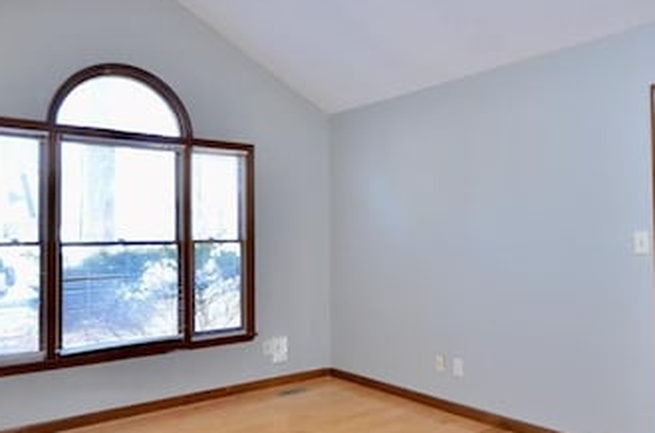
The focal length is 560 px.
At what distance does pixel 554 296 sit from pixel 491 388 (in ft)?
2.79

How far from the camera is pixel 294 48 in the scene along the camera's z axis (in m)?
4.55

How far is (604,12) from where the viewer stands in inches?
118

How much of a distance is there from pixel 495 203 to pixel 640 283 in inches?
43.5

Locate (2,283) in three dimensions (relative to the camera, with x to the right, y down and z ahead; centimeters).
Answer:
(-208, 43, 383)

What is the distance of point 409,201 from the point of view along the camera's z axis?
454cm

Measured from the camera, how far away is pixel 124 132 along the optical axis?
13.9 ft

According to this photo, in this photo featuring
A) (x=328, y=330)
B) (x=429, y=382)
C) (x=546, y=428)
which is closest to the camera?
(x=546, y=428)

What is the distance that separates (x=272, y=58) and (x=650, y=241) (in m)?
3.24

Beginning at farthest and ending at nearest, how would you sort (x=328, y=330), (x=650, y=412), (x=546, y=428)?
(x=328, y=330)
(x=546, y=428)
(x=650, y=412)

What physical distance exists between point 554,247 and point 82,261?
320 cm

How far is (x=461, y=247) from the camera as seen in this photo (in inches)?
161

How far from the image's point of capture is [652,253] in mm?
2941

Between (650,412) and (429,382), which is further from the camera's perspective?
(429,382)

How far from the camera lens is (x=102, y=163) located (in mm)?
4218

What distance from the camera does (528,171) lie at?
3.61 metres

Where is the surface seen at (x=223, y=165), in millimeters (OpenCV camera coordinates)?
(-854, -425, 4818)

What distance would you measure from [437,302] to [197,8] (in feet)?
9.74

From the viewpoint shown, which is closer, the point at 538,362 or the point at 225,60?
the point at 538,362

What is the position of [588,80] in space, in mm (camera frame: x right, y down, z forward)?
(1566, -812, 3260)

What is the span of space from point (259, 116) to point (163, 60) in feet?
2.93

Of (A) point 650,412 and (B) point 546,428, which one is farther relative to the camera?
(B) point 546,428

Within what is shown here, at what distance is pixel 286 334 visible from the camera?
5.06 metres
